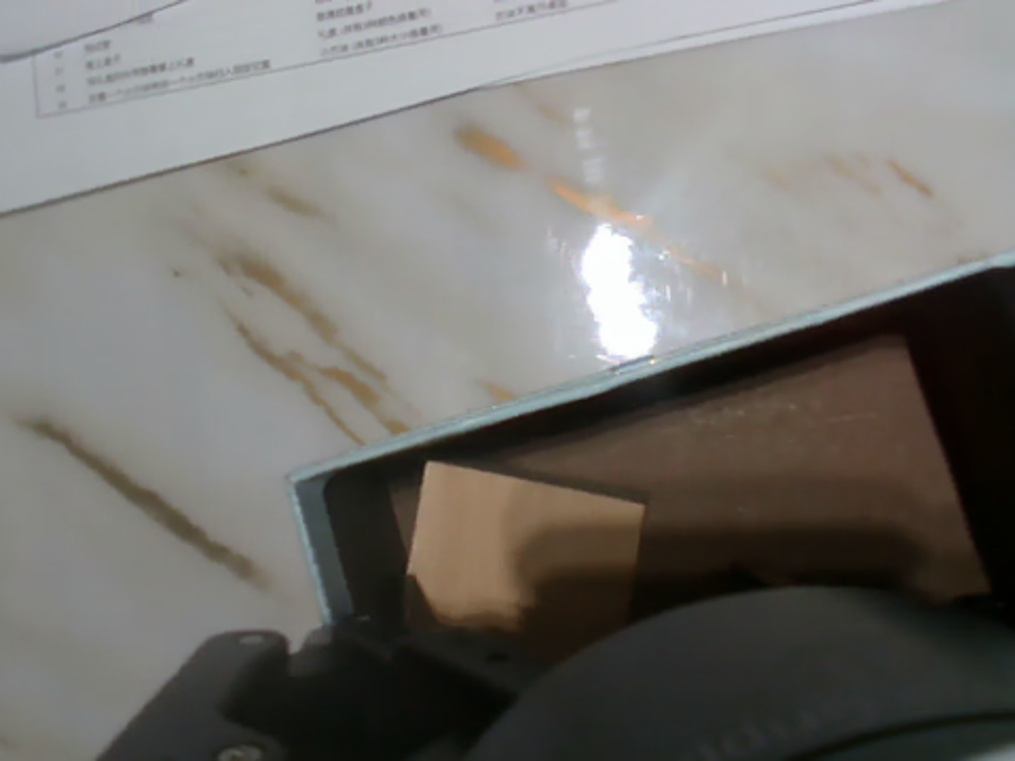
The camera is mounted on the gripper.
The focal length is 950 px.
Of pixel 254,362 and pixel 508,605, pixel 254,362 is lower.
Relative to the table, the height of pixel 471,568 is 0.054 m.
